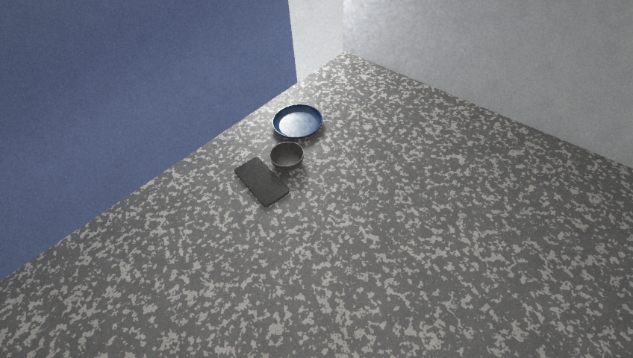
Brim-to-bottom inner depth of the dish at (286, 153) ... 3.2 cm
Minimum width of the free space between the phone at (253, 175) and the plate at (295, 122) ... 9.0 cm
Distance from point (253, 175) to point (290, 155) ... 11.1 cm
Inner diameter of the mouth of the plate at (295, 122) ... 13.6 cm
